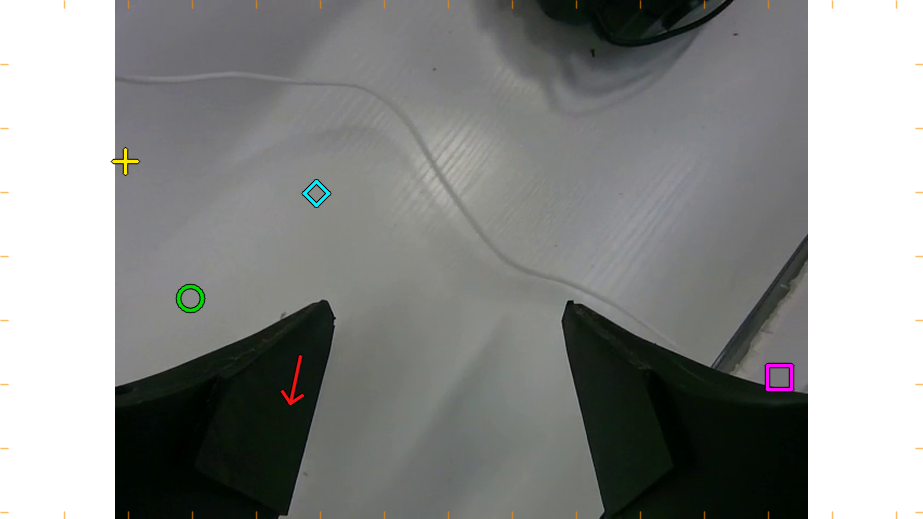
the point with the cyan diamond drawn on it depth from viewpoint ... 24.5 cm.
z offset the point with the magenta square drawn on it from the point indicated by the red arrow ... 15.8 cm.
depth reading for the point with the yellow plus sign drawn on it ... 23.3 cm.
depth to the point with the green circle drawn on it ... 23.7 cm.
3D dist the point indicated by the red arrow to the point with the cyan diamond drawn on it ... 15.6 cm.
